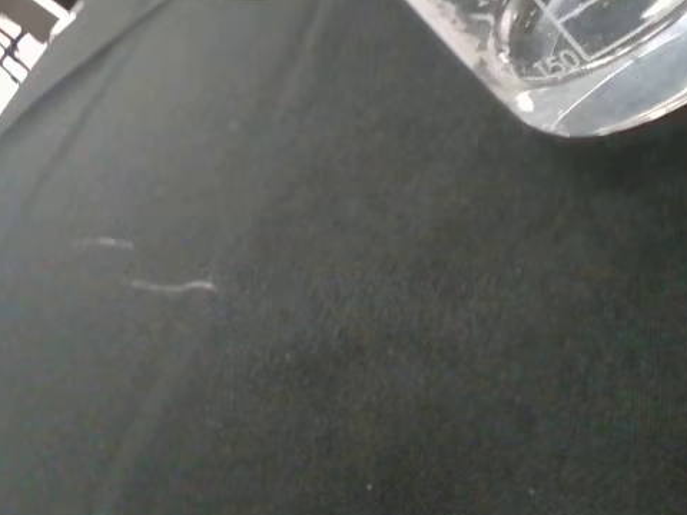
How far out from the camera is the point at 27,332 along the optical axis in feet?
1.10

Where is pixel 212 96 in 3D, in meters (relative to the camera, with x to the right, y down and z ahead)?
(-0.051, -0.063, 0.345)

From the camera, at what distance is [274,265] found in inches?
8.71

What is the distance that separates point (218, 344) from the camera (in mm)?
218

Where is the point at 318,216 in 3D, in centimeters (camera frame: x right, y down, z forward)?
(-0.6, -1.0, 21.9)

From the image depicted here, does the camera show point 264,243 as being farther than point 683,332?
Yes

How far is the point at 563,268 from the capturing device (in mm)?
144

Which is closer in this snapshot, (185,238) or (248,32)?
(185,238)

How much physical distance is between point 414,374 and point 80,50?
0.55 m

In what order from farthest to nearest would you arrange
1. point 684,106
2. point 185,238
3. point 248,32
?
1. point 248,32
2. point 185,238
3. point 684,106

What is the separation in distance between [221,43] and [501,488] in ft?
0.97

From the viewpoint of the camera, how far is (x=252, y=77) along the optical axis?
323 mm

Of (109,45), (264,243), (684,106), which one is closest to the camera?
(684,106)

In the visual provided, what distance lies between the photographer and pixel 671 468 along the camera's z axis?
0.11 metres

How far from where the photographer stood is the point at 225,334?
21.9cm

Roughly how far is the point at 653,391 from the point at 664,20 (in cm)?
5.9

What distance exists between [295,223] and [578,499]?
126 mm

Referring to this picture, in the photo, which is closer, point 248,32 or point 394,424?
point 394,424

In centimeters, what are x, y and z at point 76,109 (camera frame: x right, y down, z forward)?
(-15.4, -8.6, 51.8)

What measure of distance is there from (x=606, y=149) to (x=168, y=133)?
0.781ft

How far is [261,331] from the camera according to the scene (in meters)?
0.21

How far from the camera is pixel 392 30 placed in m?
0.25

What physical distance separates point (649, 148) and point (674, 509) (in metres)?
0.06
